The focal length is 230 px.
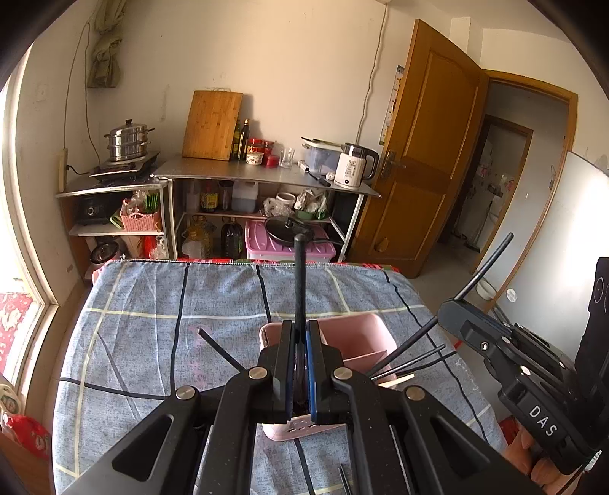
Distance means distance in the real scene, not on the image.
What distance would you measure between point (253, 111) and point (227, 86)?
248mm

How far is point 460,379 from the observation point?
355mm

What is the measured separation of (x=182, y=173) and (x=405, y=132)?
1250 millimetres

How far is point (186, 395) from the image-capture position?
0.210ft

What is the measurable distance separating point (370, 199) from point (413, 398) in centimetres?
144.3

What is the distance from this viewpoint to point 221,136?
1.180 meters

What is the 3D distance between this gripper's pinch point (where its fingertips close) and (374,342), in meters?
0.184

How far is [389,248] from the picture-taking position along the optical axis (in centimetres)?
167.6

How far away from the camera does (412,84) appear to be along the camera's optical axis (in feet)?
3.055

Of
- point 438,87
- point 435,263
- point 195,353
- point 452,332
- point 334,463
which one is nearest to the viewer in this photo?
point 452,332

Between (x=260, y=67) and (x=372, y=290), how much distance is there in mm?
1418

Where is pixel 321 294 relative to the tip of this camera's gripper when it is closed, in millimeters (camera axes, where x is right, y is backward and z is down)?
(43, -367, 25)

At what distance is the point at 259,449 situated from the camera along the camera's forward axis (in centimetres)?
22.8

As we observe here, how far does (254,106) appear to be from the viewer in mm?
1179

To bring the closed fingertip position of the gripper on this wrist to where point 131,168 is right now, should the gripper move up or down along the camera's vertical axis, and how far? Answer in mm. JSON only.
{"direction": "up", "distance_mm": 507}

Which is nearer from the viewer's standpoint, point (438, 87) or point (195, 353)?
point (195, 353)

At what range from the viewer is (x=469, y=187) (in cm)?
251.6

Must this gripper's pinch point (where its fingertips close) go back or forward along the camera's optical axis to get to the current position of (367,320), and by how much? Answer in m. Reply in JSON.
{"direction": "forward", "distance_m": 0.151}

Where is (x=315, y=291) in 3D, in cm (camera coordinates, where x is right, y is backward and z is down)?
(2.9, -50.1, 5.3)

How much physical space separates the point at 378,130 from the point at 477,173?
220.5cm

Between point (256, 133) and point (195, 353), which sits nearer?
point (195, 353)

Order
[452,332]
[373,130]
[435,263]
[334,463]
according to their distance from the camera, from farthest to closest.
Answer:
[435,263], [373,130], [334,463], [452,332]

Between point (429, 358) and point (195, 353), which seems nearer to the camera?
point (195, 353)

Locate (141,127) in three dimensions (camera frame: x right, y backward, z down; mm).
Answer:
(-842, -847, -732)

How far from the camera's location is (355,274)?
58.1cm

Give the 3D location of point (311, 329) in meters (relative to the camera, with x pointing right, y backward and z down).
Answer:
(0.005, -0.110, 0.030)

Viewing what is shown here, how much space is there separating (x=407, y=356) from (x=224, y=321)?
0.347 meters
